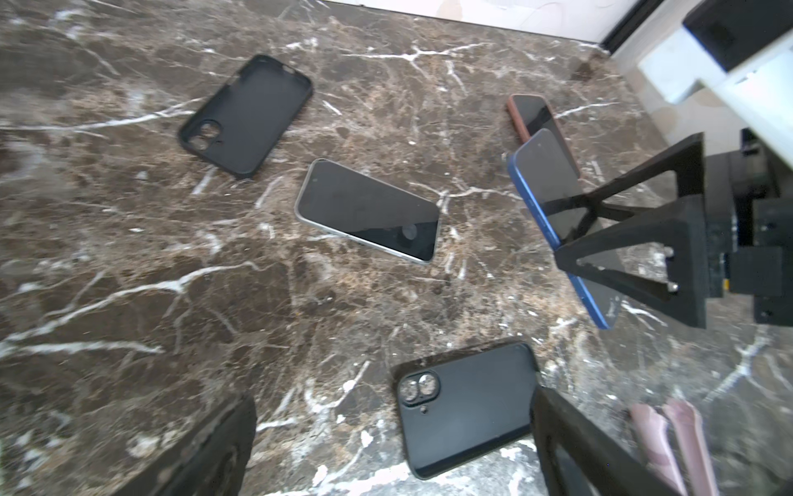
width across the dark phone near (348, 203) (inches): 2.7
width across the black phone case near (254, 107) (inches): 3.1
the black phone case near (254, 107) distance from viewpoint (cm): 29.7
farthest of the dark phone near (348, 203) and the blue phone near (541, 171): dark phone
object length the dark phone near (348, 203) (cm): 14.4
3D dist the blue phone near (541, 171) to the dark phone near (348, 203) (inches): 6.8
